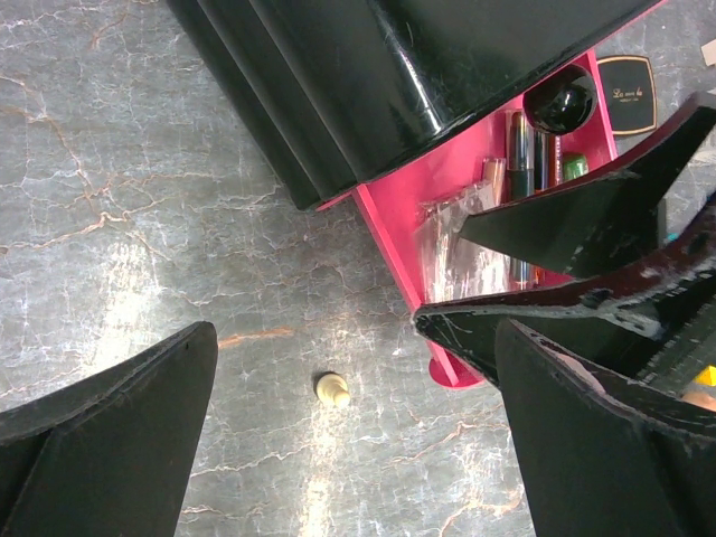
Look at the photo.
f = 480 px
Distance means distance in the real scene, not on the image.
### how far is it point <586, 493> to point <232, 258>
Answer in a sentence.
It's about 0.264 m.

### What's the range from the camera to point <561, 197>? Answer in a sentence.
It's 0.229 m away.

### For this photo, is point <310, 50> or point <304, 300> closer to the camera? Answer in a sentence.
Pretty sure it's point <310, 50>.

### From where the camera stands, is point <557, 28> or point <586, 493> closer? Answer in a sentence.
Point <586, 493> is nearer.

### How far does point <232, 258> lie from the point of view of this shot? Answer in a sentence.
It's about 0.317 m away.

